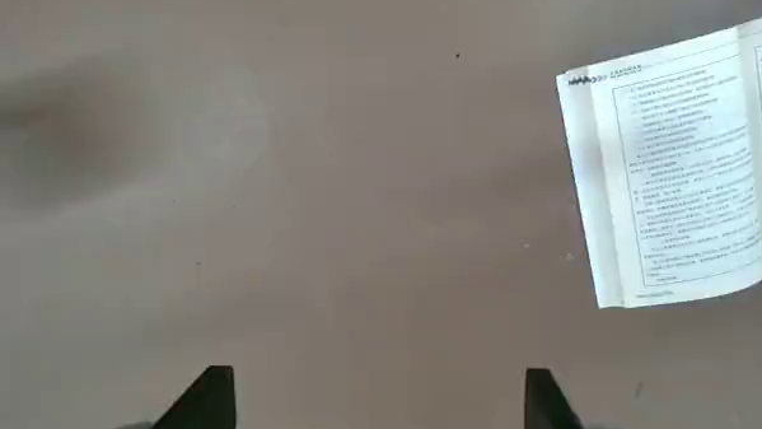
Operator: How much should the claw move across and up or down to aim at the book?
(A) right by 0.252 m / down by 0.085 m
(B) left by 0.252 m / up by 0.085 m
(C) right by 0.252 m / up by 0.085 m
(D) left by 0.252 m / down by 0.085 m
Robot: (C)
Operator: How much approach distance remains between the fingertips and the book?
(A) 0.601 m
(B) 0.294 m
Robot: (B)
